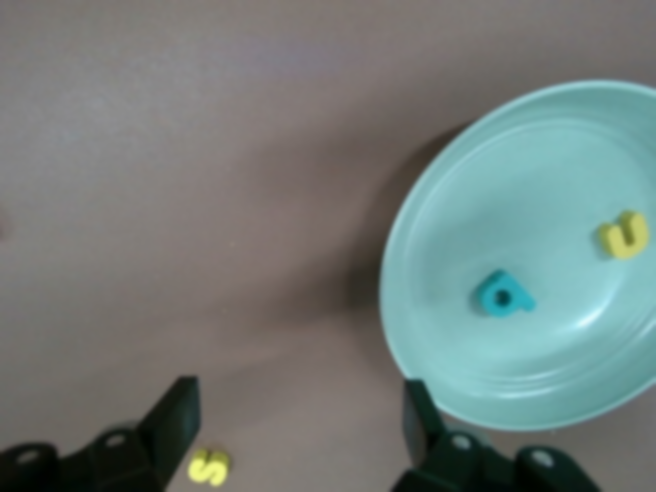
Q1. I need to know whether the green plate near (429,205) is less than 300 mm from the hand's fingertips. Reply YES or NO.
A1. YES.

